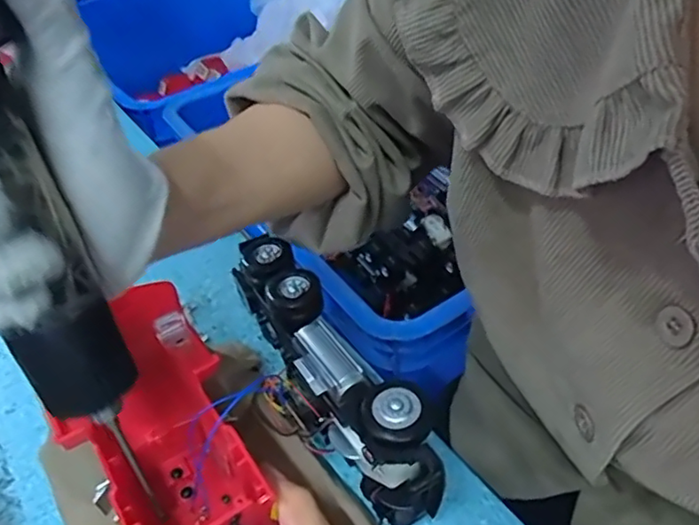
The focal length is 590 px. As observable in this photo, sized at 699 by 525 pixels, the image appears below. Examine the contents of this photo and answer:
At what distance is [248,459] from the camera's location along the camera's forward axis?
0.819ft

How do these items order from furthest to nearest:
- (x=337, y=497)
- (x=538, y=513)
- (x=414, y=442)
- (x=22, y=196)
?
(x=538, y=513), (x=337, y=497), (x=414, y=442), (x=22, y=196)

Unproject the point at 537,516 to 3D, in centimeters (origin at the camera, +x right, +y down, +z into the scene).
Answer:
(11.9, 16.0, 36.4)

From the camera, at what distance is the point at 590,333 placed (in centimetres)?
24.3

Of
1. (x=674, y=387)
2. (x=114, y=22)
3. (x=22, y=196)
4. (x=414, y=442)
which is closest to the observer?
(x=22, y=196)

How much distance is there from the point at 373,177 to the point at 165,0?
0.970 meters

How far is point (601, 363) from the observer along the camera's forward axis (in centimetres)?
23.9

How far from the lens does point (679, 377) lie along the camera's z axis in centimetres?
21.3

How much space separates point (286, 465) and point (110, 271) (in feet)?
0.490

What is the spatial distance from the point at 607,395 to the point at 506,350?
6.9 cm

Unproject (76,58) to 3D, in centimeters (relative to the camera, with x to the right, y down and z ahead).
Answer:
(-8.4, -6.3, 18.2)

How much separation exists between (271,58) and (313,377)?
18.7cm

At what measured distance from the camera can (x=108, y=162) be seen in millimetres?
197

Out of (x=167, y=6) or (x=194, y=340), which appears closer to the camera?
(x=194, y=340)

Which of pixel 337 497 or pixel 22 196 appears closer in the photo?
pixel 22 196

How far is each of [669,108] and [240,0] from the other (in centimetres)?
117.9

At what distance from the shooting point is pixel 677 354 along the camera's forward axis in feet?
0.705

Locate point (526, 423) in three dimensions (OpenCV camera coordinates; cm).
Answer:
(11.5, 10.5, 37.7)

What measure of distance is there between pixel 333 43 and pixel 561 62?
134 millimetres

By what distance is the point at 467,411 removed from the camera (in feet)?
1.444

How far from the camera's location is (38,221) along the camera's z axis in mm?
180

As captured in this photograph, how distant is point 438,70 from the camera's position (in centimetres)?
24.0
